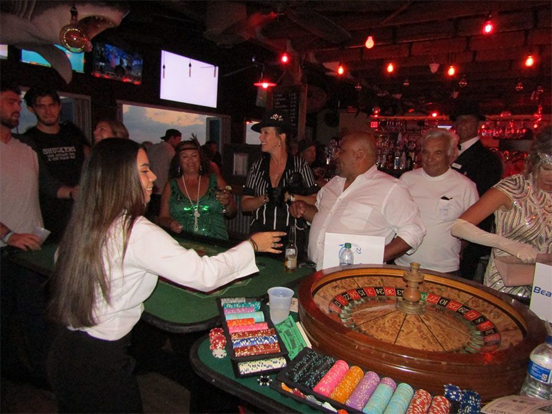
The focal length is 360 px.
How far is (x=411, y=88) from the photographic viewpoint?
909cm

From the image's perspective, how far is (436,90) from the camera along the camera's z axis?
29.9 feet

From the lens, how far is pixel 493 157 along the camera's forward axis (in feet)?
10.4

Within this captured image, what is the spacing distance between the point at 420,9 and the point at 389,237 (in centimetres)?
336

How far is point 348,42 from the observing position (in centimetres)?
484

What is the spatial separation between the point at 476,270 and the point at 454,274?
617 millimetres

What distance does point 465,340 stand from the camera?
3.81 feet

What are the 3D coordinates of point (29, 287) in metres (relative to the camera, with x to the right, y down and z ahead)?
(-1.62, 0.53, 2.36)

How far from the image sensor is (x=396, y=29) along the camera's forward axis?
5.09 m

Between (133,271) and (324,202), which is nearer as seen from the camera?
(133,271)

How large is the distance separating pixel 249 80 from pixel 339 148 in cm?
820

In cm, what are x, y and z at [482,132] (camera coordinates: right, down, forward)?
(370, -133, 644)

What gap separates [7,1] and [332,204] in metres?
3.76

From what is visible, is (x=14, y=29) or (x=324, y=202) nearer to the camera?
(x=324, y=202)

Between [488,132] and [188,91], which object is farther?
[188,91]

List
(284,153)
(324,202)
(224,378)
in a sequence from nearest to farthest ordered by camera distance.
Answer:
(224,378) < (324,202) < (284,153)

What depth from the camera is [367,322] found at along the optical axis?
3.98ft

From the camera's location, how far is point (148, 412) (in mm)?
2277

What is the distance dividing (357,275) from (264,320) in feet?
1.46

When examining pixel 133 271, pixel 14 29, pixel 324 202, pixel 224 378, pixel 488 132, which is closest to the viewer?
pixel 224 378

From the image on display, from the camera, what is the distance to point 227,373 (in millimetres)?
1061

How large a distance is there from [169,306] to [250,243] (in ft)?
1.44

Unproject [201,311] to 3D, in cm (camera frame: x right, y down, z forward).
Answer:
(-31, 44, 150)
